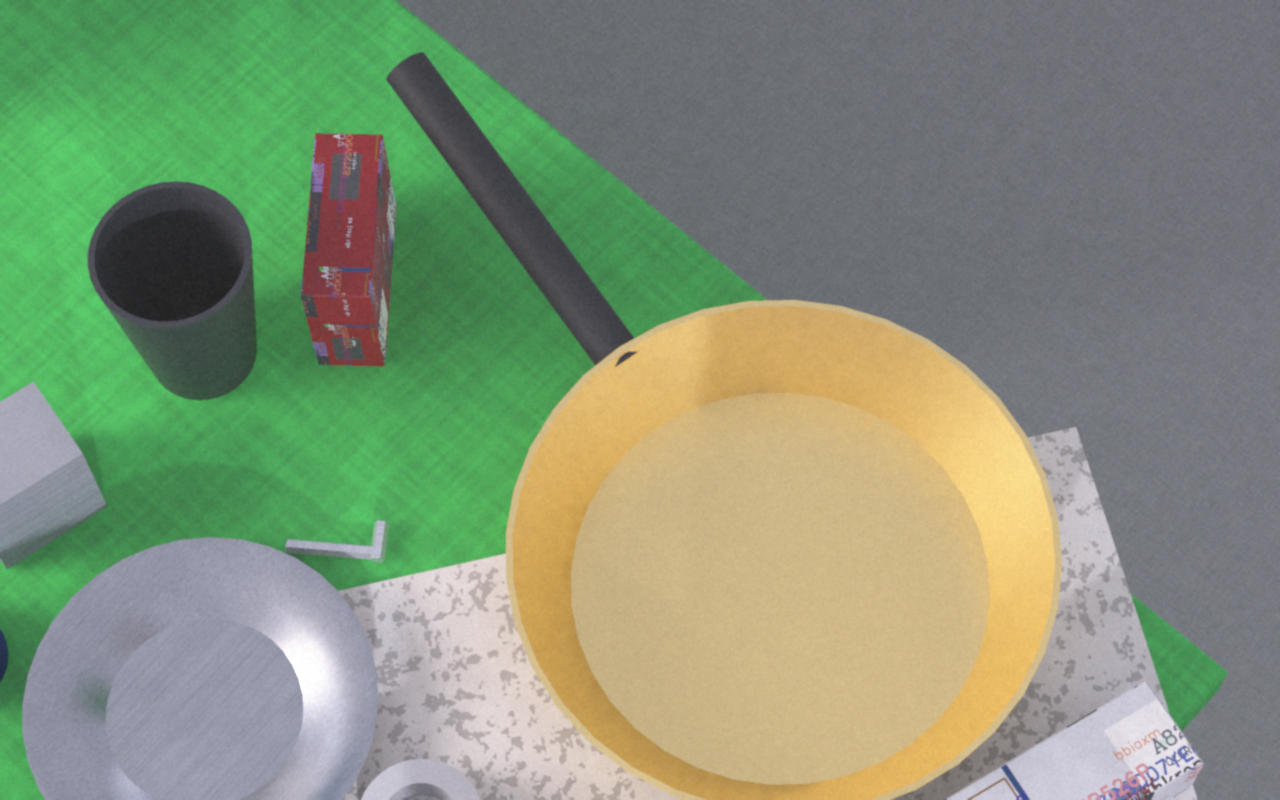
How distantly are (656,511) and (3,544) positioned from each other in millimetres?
289

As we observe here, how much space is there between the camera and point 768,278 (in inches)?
80.31

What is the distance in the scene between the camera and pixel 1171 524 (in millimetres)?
1960

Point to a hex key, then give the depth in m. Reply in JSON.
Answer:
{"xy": [343, 548], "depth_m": 1.303}

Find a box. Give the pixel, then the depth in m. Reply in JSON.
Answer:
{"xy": [349, 249], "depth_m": 1.290}

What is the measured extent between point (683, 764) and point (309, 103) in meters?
0.379

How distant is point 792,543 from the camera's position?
130.2 cm

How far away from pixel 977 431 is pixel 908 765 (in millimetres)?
157

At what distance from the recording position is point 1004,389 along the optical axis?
2.003 m

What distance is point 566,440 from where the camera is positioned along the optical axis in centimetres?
129.2

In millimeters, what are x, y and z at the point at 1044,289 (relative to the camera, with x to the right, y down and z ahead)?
(282, -77, 2034)

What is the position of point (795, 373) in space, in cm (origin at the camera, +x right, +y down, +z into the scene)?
(7.1, -1.2, 132.6)

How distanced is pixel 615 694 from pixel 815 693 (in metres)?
0.087

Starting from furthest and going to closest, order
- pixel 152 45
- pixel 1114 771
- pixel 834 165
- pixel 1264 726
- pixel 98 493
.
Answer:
pixel 834 165, pixel 1264 726, pixel 152 45, pixel 98 493, pixel 1114 771

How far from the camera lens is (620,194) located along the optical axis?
138.2 centimetres

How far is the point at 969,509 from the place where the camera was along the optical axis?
4.291ft

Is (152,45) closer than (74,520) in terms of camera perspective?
No

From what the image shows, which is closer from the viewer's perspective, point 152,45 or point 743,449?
point 743,449

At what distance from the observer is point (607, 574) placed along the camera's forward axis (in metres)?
1.297
